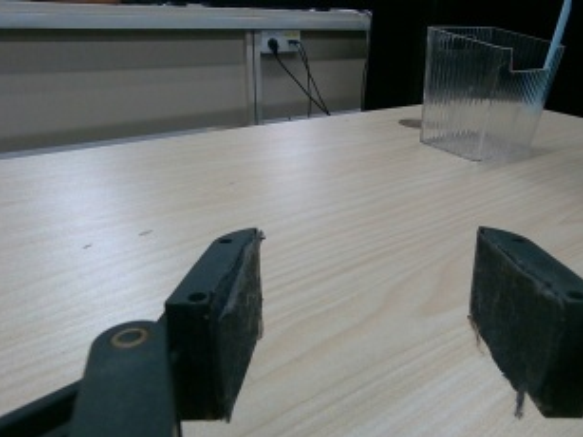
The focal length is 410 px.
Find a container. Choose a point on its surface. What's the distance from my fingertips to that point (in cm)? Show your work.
Where the fingertips would meet: pixel (373, 251), depth ≈ 11.2 cm
Container: pixel (485, 90), depth ≈ 36.8 cm
Forward = object depth - fingertip depth = 36.8 - 11.2 = 25.6 cm
Right of the fingertips ≈ 12.5 cm
Down from the fingertips ≈ -12.9 cm
Total distance = √(forward² + right² + down²) = √(25.6² + 12.5² + (-12.9)²) = 31.3 cm
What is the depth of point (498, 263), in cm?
8.8
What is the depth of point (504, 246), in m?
0.09
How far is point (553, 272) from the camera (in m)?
0.08
